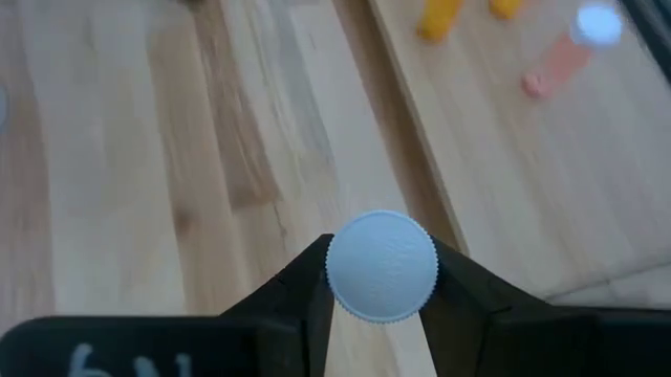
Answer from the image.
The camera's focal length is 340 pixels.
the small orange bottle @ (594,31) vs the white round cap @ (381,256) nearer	The white round cap
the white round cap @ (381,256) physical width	26 millimeters
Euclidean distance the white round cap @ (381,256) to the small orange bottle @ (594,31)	209 millimeters
